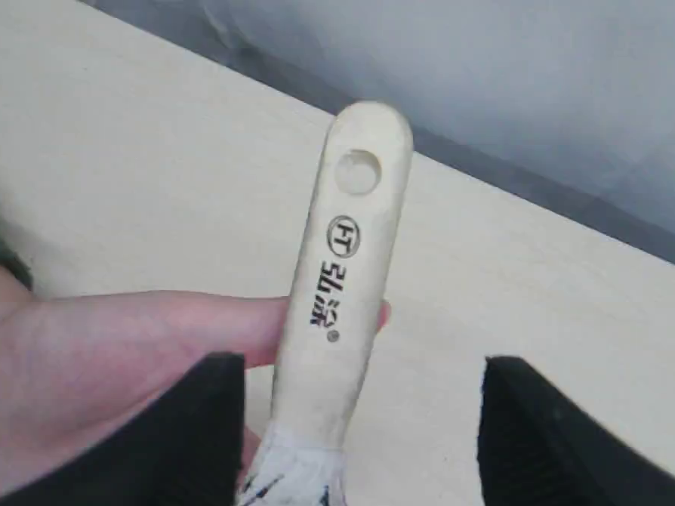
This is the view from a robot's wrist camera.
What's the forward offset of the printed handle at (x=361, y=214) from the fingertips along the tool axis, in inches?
0.9 in

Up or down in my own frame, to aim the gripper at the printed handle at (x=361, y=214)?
up

